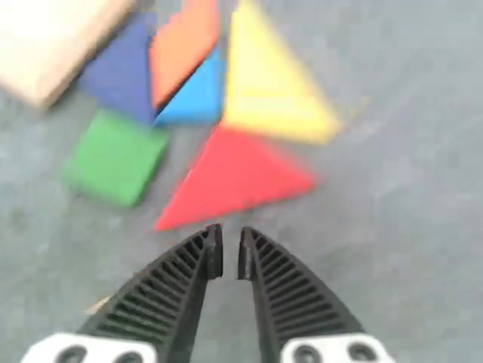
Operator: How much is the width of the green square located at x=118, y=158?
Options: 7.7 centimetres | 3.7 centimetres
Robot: 3.7 centimetres
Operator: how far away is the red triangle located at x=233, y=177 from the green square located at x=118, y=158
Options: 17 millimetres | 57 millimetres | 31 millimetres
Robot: 57 millimetres
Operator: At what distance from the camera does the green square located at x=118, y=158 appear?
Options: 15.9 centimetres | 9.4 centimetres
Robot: 15.9 centimetres
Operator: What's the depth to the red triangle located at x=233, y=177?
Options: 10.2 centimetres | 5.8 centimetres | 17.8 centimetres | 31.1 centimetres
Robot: 17.8 centimetres
